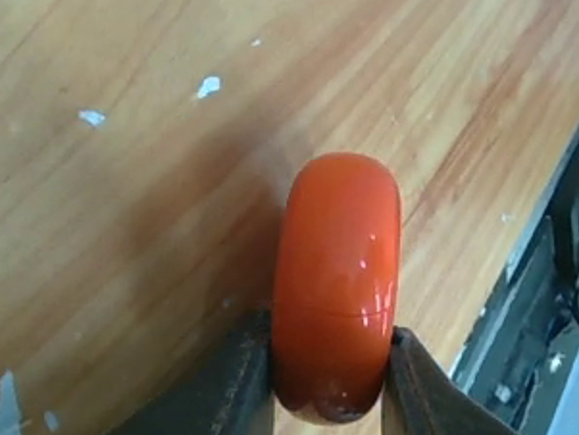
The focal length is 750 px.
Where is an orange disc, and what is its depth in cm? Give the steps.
Pixel: (337, 270)
Edges: (321, 422), (348, 154)
Apparent span = sqrt((348 - 321)**2 + (422 - 154)**2) = 269 px
Actual span ~ 4.5 cm
Distance = focal length * actual span / apparent span = 750 * 4.5 / 269 = 12.5 cm
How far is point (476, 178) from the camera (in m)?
0.243
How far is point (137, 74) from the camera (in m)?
0.116
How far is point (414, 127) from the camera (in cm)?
20.0
